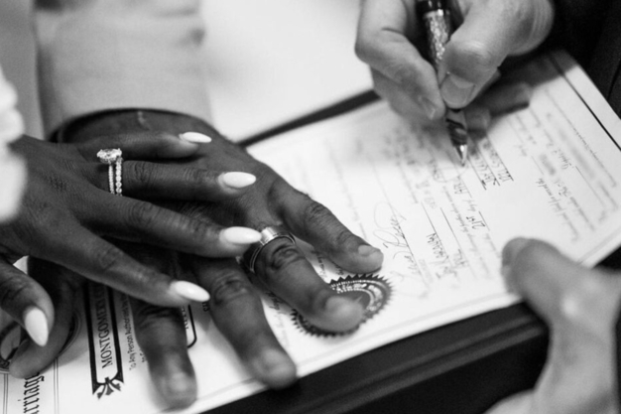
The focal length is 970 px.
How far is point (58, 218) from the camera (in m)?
0.44
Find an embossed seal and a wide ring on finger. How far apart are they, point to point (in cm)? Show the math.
Embossed seal: at (357, 292), depth ≈ 43.5 cm
Wide ring on finger: at (266, 240), depth ≈ 45.7 cm
Gap across the image ≈ 4.6 cm
Depth gap = 45.7 − 43.5 = 2.2 cm
Distance = √(gap across the image² + depth gap²) = √(4.6² + 2.2²) = 5.1 cm
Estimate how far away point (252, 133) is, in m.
0.56
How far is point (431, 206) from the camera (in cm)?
46.5
